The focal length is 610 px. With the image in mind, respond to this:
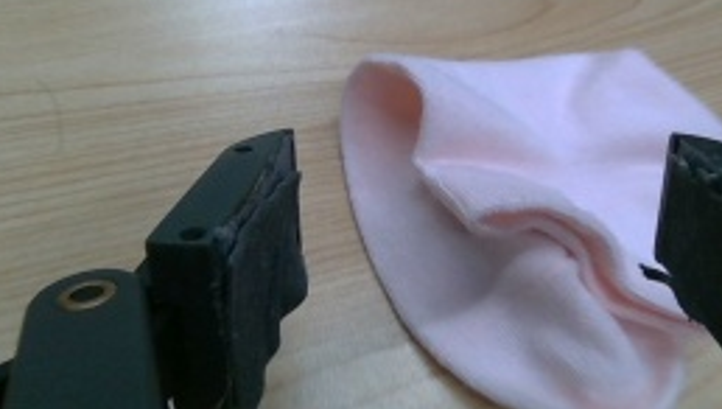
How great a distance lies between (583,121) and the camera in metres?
0.154

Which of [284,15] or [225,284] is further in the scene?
[284,15]

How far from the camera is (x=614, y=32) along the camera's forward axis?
20.0cm

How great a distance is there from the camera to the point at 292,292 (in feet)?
0.328

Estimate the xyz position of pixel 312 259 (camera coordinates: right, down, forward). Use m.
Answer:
(-0.010, 0.012, 0.138)

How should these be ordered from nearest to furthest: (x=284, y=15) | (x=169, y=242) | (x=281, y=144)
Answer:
(x=169, y=242) → (x=281, y=144) → (x=284, y=15)

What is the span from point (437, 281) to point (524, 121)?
0.151 feet

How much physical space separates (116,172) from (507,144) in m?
0.091

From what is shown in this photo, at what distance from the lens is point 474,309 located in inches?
5.12

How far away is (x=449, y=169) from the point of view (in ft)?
0.420

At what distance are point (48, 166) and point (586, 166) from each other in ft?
0.417

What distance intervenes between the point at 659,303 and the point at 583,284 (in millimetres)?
17

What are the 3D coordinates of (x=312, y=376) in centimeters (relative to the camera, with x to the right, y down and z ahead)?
(-0.9, 3.4, 12.4)

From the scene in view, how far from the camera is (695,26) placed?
20.9 cm

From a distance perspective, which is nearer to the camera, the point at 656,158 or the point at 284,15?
the point at 656,158

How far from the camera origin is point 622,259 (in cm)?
12.3

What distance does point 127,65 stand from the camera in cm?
16.3

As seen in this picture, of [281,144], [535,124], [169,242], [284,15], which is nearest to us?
[169,242]

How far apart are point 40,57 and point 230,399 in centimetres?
12.4

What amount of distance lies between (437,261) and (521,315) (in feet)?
0.078

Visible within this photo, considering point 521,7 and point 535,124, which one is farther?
point 521,7

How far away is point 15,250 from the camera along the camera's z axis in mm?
131

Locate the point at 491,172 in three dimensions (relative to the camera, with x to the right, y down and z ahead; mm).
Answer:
(29, -7, 131)
